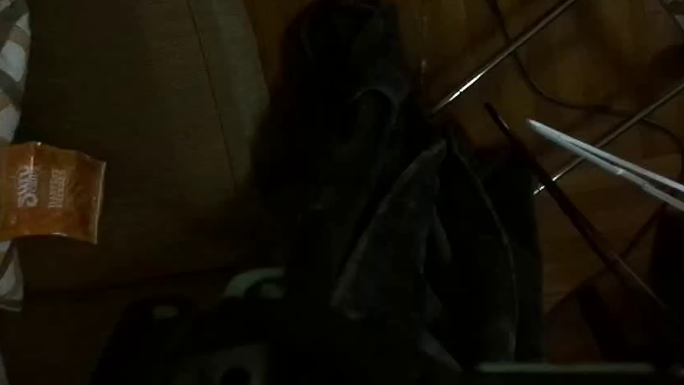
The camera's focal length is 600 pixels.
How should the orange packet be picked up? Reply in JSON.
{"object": "orange packet", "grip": "pinch gently by an edge", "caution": "avoid squeezing or tearing it"}
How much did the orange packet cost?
I can't tell the packet's price from this photo.
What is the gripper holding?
Nothing is clearly being held, though the photo is too dark to be sure whether the gripper is touching anything.
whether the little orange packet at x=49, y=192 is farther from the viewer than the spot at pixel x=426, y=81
no
